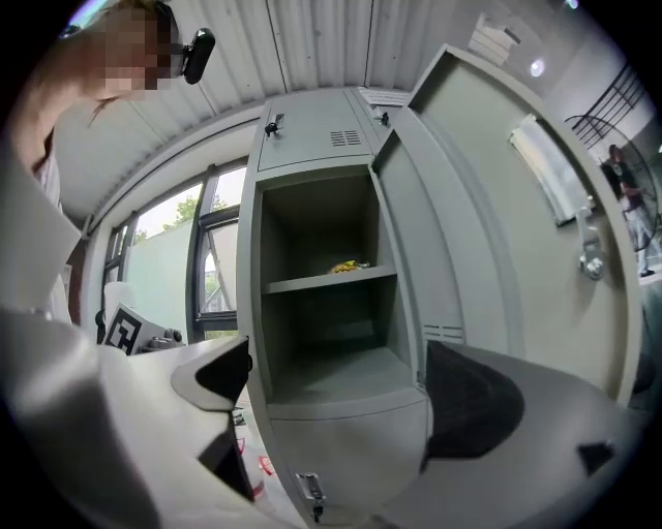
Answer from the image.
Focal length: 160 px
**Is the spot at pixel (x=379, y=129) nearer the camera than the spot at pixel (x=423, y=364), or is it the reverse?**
The spot at pixel (x=423, y=364).

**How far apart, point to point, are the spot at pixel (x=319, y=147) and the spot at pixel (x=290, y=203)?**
167 millimetres.

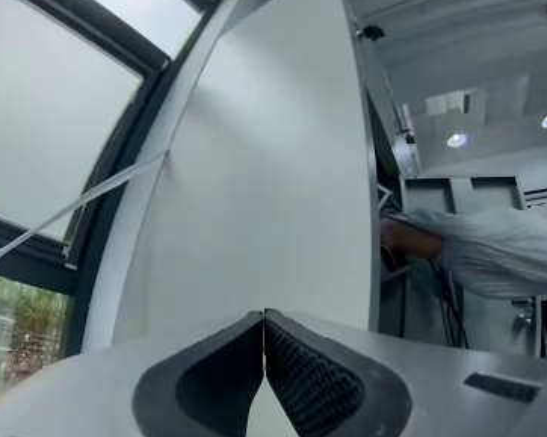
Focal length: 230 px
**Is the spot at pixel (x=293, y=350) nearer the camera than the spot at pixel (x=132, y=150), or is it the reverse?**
The spot at pixel (x=293, y=350).

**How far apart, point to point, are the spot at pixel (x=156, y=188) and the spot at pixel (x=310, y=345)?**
449 millimetres.

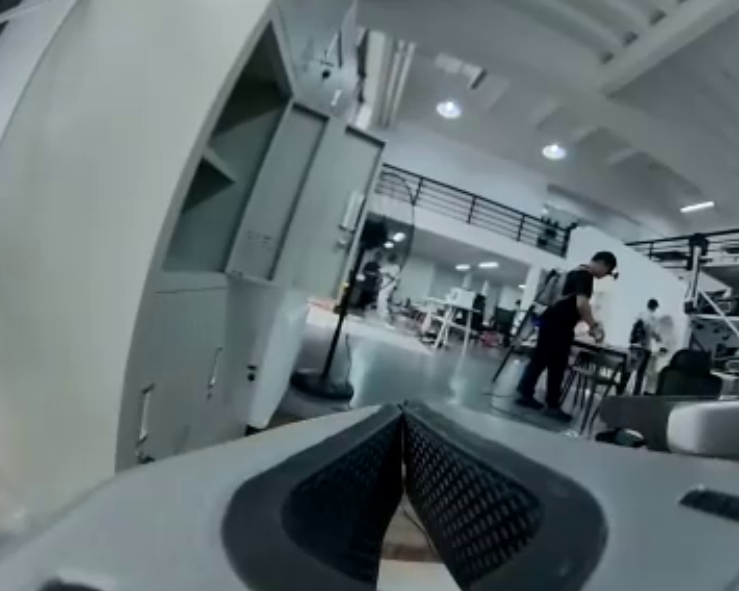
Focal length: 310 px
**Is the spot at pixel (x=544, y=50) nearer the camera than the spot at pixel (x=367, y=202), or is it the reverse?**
The spot at pixel (x=367, y=202).

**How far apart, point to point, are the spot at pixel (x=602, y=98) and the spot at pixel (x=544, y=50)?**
555 millimetres.

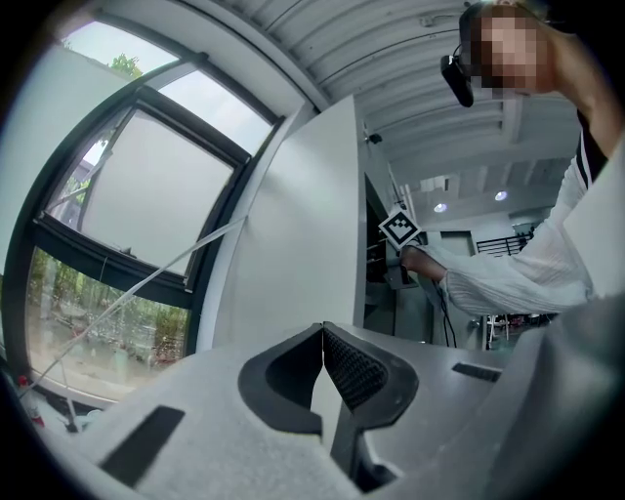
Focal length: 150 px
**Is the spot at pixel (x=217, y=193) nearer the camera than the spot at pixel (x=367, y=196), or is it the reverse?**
The spot at pixel (x=367, y=196).

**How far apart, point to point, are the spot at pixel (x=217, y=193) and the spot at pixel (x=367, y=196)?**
847 millimetres.

